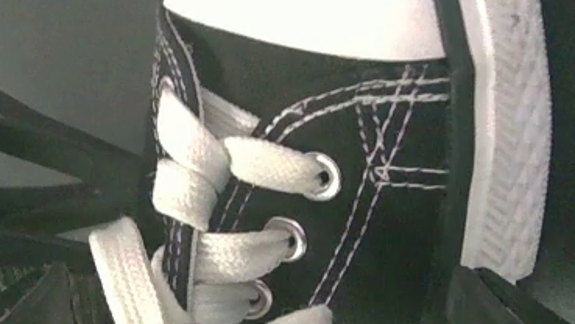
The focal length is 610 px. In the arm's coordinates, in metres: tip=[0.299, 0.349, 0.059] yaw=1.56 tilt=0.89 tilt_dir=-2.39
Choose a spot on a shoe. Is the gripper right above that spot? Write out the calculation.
Shoe: at (351, 133)
Where the gripper would land: (341, 280)
Gap right in the picture ~ 0.007 m
Gap up in the picture ~ 0.027 m
Picture right, in the arm's axes = (cos(yaw), sin(yaw)) = (cos(1.56), sin(1.56)) = (0.011, 1.000)
Picture up, in the arm's axes = (-sin(yaw), cos(yaw)) = (-1.000, 0.011)
Move = gap right * picture right + gap up * picture up = 0.007 * (0.011, 1.000) + 0.027 * (-1.000, 0.011) = (-0.027, 0.007) m
New position = tip + move = (0.299, 0.349) + (-0.027, 0.007) = (0.272, 0.356) m
Length of the move = sqrt((-0.027)**2 + 0.007**2) = 0.028 m
Lined up (within 0.02 m)? 0.028 >= 0.02, so no
